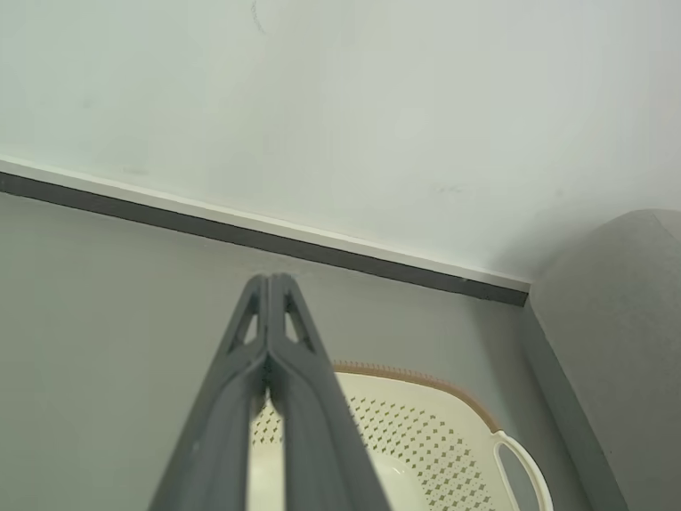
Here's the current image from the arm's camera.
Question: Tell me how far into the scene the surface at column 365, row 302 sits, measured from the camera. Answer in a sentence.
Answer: The surface at column 365, row 302 appears at a camera distance of 75.4 cm.

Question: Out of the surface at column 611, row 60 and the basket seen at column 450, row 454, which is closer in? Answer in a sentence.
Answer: The surface at column 611, row 60 and the basket seen at column 450, row 454 differ in depth, and the closer of them is the basket seen at column 450, row 454.

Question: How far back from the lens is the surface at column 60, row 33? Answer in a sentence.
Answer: The surface at column 60, row 33 lies at roughly 47.1 cm from the camera.

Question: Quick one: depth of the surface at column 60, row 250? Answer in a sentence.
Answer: Seen from the camera, the surface at column 60, row 250 lies at a depth of 56.7 cm.

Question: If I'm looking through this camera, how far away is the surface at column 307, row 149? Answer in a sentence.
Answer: The photo places the surface at column 307, row 149 at a depth of 63.4 cm.

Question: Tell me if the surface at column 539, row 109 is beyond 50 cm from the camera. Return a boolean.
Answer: True

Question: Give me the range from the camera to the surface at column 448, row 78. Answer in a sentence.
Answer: The distance from the camera to the surface at column 448, row 78 is 59.9 cm.

